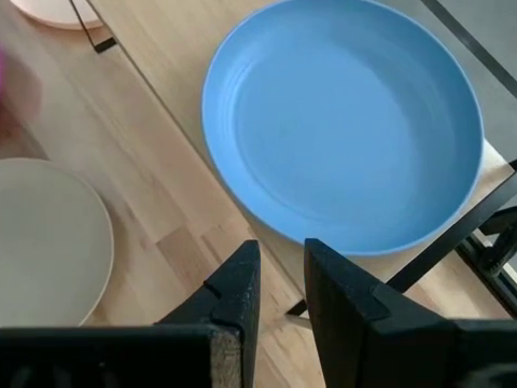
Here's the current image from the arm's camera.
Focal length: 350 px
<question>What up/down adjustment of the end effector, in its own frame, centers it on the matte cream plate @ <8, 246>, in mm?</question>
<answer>Down: 122 mm.</answer>
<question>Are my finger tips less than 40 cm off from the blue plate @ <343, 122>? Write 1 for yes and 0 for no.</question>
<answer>1</answer>
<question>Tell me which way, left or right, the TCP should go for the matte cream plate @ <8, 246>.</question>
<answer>Left.</answer>
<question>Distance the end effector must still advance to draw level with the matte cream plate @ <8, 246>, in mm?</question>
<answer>222 mm.</answer>
